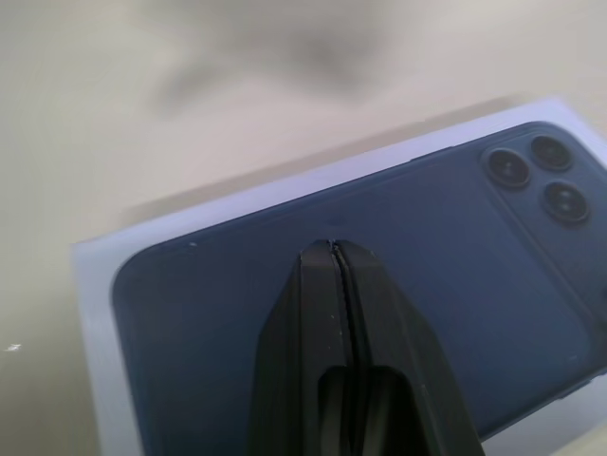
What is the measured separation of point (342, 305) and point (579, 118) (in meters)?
0.131

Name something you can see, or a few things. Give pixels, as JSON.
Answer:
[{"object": "lid", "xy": [454, 275]}]

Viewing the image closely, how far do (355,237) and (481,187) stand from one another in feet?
0.150

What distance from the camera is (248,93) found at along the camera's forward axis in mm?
148

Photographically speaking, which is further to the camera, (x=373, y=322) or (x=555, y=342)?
(x=555, y=342)

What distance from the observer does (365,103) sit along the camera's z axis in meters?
0.151

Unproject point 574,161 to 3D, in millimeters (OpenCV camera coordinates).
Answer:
(94, -23, 127)

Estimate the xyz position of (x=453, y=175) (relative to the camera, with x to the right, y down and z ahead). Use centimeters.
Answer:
(5.0, -1.7, 12.0)

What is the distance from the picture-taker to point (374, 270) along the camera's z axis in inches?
3.05

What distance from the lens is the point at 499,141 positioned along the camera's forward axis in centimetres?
12.8

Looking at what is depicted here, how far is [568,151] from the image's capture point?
0.420ft

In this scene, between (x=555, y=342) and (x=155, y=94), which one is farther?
(x=155, y=94)

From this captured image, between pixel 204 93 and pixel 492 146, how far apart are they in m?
0.108

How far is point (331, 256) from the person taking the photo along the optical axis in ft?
0.278

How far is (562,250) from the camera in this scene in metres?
0.112

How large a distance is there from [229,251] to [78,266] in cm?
4.2

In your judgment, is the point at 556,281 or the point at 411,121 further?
the point at 411,121

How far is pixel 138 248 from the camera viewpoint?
0.099 m
